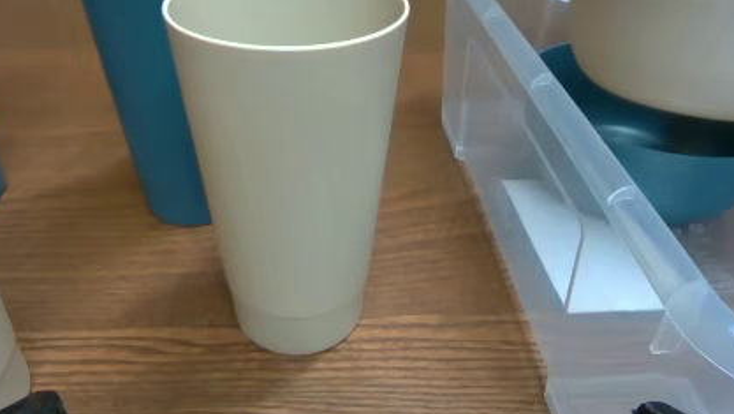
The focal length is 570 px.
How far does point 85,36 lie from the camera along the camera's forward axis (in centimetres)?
56.6

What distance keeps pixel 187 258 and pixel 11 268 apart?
10.1 centimetres

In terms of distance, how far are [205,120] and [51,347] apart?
16.3cm

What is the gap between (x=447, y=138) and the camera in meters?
0.459

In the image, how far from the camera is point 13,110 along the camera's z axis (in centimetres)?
47.0

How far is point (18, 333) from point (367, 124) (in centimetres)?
22.0

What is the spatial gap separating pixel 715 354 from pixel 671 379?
3.9 cm

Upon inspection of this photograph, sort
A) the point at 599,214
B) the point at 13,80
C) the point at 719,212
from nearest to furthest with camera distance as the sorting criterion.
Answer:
the point at 599,214 → the point at 719,212 → the point at 13,80

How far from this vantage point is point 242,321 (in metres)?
0.290

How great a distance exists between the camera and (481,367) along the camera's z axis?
0.287 m

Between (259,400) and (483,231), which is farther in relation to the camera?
(483,231)

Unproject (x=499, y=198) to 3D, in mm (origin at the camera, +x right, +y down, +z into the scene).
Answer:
(78, -5, 342)

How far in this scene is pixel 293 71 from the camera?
0.599 ft

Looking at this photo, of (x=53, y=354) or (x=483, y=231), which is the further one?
(x=483, y=231)

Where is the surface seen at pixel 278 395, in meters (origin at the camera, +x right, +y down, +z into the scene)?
(-0.042, 0.089, 0.269)

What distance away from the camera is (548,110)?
8.98 inches

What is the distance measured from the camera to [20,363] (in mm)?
252

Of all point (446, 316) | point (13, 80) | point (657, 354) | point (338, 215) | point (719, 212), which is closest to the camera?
point (657, 354)

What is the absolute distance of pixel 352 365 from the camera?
285 mm

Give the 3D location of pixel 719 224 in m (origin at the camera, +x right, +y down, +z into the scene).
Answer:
(0.235, 0.012, 0.384)

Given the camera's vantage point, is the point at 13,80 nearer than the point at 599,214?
No

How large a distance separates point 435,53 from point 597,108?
22.5cm

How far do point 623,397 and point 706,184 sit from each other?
6.82 inches
